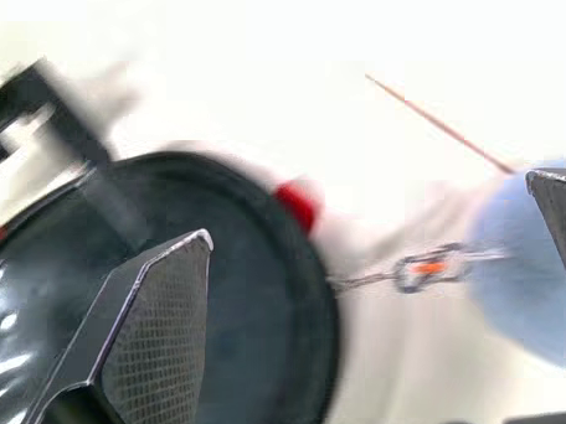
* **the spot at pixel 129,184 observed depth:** 23.1 cm
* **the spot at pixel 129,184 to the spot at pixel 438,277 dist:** 14.5 cm
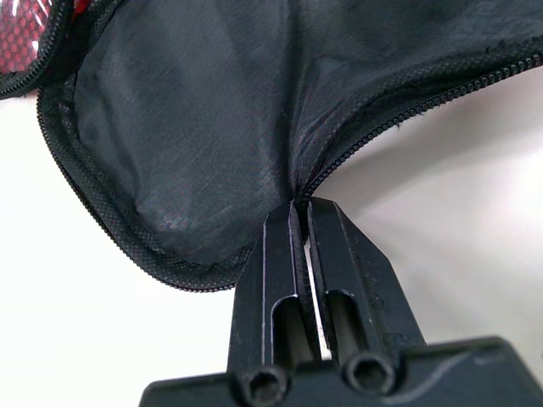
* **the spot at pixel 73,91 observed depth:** 16.9 cm
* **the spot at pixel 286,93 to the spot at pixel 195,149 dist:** 3.9 cm
